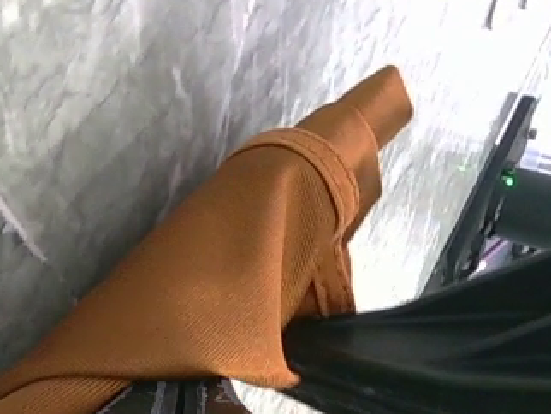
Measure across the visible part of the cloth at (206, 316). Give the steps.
Actual size ≈ 3.8 cm
Edges: (140, 245), (273, 387)
Apparent size = sqrt((273 - 140)^2 + (387 - 245)^2) = 195 px
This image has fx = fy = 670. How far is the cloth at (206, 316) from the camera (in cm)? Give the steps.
Distance from the camera = focal length * actual size / apparent size = 670 * 3.8 / 195 = 13.1 cm
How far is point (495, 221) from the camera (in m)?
0.56
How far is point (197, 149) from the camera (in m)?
0.17
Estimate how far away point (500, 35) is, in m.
0.44
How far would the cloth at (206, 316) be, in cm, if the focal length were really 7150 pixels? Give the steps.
Distance from the camera = focal length * actual size / apparent size = 7150 * 3.8 / 195 = 139.3 cm
